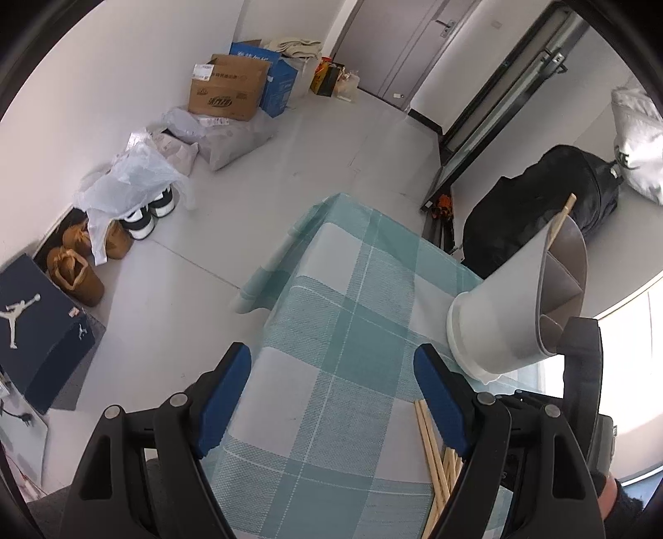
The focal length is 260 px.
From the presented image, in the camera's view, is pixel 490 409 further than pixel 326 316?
No

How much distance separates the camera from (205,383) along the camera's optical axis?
0.254 feet

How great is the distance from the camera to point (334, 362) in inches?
7.75

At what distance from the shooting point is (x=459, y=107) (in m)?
1.646

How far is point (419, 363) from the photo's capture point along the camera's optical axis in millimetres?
103

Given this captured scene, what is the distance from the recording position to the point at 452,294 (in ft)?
0.966

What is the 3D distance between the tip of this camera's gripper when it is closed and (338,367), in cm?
7.3

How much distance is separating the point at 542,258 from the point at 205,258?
2.301 feet

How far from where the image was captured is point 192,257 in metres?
0.618

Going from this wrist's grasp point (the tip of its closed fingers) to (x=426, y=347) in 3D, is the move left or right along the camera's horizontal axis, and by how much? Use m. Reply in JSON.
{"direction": "right", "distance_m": 0.042}

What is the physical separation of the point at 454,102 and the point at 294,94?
1.488m

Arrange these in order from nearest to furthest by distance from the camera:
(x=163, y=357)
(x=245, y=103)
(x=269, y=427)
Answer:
(x=269, y=427) < (x=163, y=357) < (x=245, y=103)

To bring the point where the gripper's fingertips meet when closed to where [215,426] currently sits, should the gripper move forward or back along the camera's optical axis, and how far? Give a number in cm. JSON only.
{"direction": "back", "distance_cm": 6.2}

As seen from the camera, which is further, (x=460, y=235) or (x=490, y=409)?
(x=460, y=235)

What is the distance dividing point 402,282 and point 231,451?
0.741ft

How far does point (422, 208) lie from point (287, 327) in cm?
106.2

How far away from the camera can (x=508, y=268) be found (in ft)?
0.648

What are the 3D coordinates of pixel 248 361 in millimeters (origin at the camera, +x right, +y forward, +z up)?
(-37, 107, -35)

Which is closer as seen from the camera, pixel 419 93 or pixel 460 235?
pixel 460 235

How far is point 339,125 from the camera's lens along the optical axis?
49.74 inches

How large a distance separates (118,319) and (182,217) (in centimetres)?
34.9

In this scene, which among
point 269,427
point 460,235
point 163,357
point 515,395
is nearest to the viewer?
point 269,427

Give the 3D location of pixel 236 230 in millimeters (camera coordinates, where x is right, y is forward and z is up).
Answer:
(-278, 709, 154)

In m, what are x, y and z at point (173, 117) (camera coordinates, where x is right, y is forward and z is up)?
(-0.576, 0.655, 0.603)

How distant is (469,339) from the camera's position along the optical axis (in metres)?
0.226

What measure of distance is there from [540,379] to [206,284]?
0.757m

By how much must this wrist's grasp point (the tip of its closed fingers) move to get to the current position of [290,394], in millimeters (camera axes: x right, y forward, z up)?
(-29, 41, -46)
